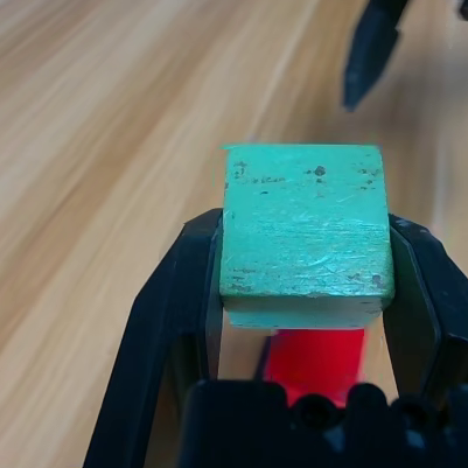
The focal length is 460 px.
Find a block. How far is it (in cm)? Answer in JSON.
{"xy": [306, 241], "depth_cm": 10.6}
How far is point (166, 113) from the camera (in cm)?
39.0
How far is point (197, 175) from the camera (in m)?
0.338
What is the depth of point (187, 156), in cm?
35.2
